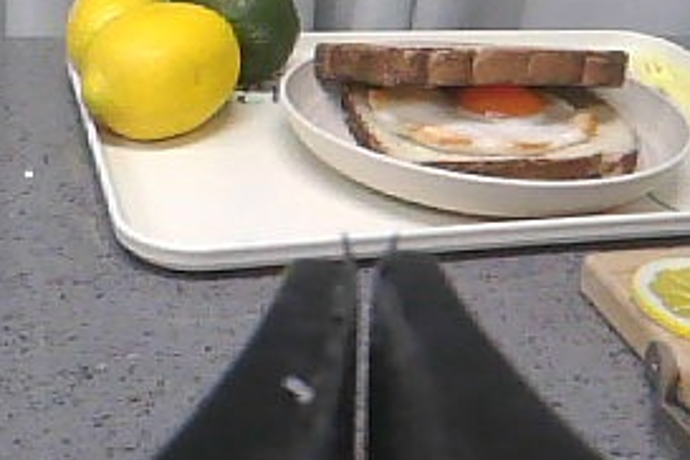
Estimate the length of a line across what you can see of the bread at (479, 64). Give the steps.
Actual span ≈ 15.2 cm
Edge pixels: (314, 64), (625, 64)
Apparent span = 625 - 314 = 311 px
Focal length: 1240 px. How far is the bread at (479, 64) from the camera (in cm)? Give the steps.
Distance = focal length · actual span / apparent span = 1240 · 15.2 / 311 = 60.6 cm
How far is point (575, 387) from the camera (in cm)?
41.8
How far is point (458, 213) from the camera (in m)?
0.54
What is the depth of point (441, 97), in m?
0.59
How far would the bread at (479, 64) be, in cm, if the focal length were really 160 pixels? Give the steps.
Distance = focal length · actual span / apparent span = 160 · 15.2 / 311 = 7.8 cm
